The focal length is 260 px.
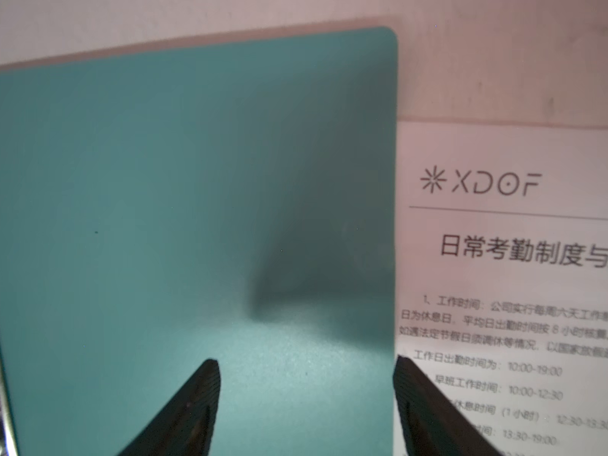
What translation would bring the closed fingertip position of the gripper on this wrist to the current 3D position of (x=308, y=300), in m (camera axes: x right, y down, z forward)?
(0.003, -0.020, 0.019)

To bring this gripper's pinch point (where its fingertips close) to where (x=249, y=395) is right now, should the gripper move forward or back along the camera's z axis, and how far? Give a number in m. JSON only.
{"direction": "forward", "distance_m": 0.028}

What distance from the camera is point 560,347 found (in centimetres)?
10.6

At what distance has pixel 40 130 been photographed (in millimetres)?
114

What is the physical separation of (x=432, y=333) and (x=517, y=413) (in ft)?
0.16

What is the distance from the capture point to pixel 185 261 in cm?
11.6

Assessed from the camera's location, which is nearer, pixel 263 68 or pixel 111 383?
pixel 263 68

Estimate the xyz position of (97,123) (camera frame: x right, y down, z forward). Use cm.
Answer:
(-9.0, -4.3, 11.1)

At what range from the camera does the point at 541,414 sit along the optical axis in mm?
110

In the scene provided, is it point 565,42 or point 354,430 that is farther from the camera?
point 354,430

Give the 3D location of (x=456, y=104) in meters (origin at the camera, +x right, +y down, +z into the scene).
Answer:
(0.058, -0.044, 0.097)

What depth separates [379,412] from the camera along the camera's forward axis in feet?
0.39

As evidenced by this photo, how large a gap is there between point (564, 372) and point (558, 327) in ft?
0.06

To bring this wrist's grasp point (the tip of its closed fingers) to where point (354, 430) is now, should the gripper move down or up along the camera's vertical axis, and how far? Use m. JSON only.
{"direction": "down", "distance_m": 0.038}

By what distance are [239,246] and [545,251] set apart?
12.5 centimetres

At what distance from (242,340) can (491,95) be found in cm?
14.0

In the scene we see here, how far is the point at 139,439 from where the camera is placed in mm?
61

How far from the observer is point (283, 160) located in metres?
0.11

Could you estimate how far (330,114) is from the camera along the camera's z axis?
0.10 meters

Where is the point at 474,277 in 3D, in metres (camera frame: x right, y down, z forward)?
(0.070, 0.019, 0.105)

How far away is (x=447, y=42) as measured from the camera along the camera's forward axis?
9.5cm

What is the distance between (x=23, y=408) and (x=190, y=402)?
0.14 m

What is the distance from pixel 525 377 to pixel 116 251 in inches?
7.37

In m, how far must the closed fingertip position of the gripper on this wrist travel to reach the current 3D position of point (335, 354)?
0.03
